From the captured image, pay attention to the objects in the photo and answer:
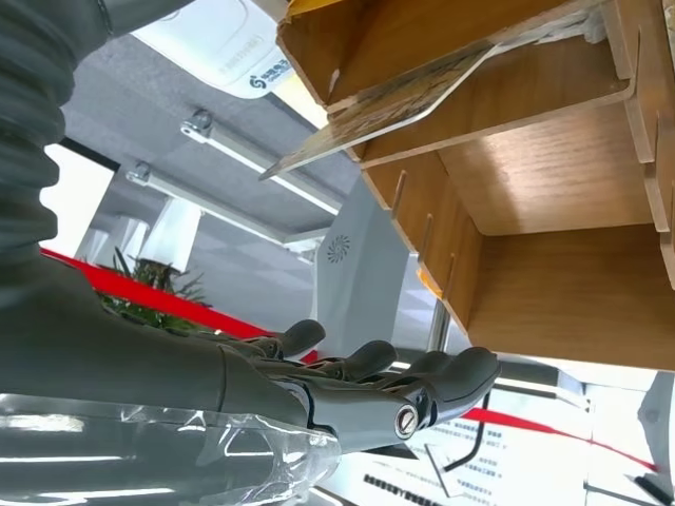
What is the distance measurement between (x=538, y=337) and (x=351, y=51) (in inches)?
5.79

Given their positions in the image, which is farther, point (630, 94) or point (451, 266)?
point (451, 266)

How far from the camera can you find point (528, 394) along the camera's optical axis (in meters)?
5.076

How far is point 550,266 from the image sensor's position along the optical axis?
8.33 inches

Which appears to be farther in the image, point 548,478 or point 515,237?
point 548,478

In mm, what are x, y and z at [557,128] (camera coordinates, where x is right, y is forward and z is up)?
(89, 179, 50)

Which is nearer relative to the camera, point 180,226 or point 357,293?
point 357,293

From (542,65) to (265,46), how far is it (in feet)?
0.477

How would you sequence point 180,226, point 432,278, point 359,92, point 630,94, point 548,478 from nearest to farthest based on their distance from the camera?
point 630,94, point 359,92, point 432,278, point 180,226, point 548,478

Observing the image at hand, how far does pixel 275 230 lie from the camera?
3.087 m

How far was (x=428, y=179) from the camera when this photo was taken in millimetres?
214

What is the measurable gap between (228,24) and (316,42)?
0.073 m

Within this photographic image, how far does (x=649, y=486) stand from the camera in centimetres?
274.5

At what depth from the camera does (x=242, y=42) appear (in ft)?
0.752

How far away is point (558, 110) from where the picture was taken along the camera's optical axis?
12.5cm

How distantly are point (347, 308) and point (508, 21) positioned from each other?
1.163 m

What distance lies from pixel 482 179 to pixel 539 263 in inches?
1.93

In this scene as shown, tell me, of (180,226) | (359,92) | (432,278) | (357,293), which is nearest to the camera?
(359,92)

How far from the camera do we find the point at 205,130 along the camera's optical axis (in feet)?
6.157

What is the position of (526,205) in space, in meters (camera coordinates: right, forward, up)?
(0.091, 0.214, 0.023)

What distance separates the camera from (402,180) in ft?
0.657

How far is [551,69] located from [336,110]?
0.244ft

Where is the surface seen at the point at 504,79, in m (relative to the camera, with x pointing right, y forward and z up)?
(0.054, 0.145, 0.056)
